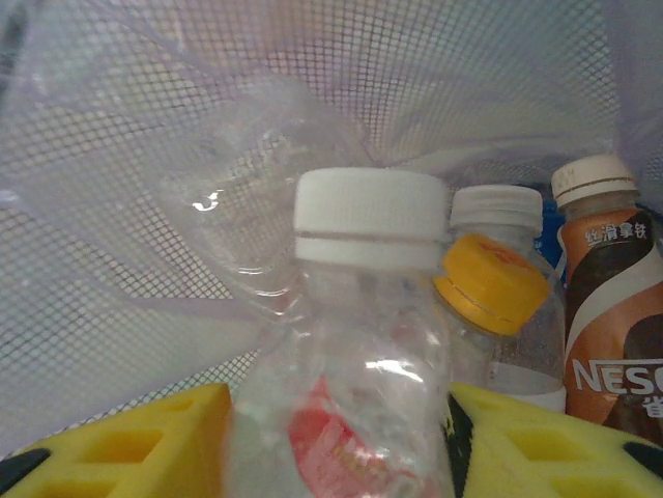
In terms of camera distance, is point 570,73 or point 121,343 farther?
point 121,343

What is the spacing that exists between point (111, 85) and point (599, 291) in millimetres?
196

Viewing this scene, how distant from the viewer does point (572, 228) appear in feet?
0.599

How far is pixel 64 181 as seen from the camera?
13.1 centimetres

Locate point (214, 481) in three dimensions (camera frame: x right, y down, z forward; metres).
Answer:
(-0.023, 0.047, 0.081)

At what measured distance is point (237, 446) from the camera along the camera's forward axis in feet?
0.270

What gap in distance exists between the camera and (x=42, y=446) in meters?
0.064

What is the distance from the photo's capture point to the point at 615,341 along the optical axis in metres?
0.158

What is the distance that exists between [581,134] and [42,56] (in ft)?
0.637

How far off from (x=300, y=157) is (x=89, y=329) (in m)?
0.102

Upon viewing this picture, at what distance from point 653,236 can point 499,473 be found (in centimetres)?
16.2

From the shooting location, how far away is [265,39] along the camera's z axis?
0.127 metres

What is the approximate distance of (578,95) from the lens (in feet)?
0.479

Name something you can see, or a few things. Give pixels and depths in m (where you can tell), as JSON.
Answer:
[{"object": "yellow-capped bottle", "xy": [492, 285], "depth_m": 0.111}, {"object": "brown bottle", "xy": [611, 322], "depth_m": 0.161}, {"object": "white-capped bottle", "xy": [357, 332]}]

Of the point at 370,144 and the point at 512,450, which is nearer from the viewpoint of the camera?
the point at 512,450

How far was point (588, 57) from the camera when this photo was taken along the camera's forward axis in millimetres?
124

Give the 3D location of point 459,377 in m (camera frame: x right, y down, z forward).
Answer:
(0.039, 0.038, 0.121)

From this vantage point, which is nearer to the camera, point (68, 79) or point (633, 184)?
point (68, 79)
